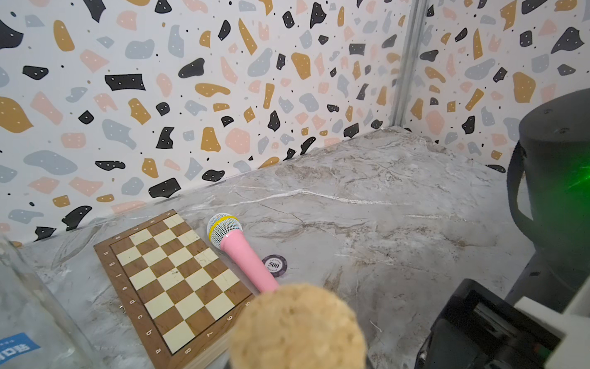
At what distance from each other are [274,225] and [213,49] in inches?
12.22

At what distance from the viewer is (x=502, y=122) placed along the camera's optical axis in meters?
0.627

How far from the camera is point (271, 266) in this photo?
40.4 centimetres

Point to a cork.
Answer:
(295, 350)

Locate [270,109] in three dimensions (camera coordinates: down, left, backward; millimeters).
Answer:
(-150, 53, -620)

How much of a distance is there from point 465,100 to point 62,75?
0.795 m

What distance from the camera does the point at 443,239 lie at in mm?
455

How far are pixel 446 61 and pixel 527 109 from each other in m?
0.211

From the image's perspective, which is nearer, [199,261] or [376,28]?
[199,261]

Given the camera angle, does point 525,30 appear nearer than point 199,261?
No

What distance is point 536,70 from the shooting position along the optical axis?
1.827ft

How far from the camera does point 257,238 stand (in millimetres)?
454

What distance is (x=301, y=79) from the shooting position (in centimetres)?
63.2

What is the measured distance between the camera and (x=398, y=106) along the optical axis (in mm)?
827

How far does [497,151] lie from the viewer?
25.57 inches

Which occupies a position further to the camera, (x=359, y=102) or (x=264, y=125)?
(x=359, y=102)

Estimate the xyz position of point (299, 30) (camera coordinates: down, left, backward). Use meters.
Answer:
(-0.291, -0.011, -0.582)

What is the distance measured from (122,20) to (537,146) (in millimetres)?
513
